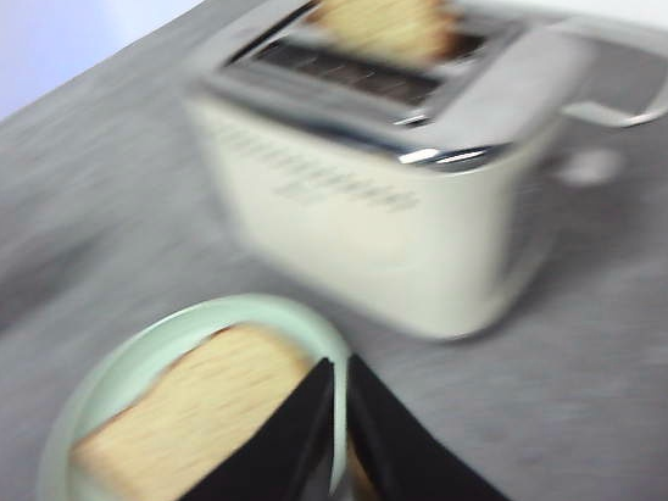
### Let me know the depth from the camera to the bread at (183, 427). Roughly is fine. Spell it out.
thirty-seven centimetres

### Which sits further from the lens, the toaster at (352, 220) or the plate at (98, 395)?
the plate

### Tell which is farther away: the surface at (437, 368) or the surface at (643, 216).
the surface at (643, 216)

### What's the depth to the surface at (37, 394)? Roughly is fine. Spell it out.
forty-four centimetres

